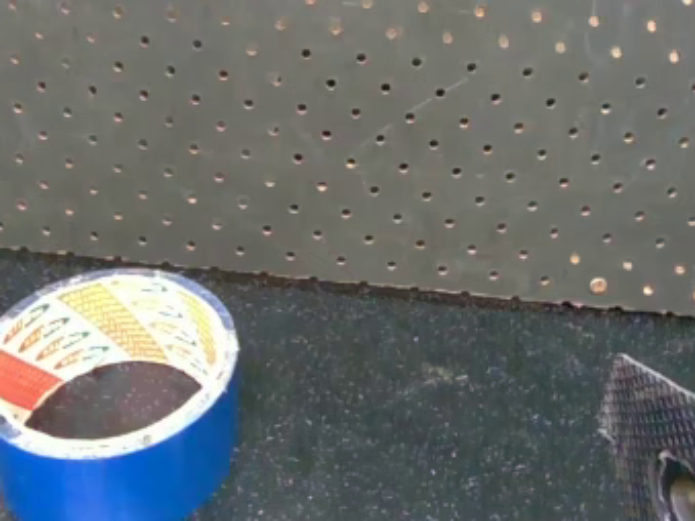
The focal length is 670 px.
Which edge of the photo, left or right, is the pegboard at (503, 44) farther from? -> left
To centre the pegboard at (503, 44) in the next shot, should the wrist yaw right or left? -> right
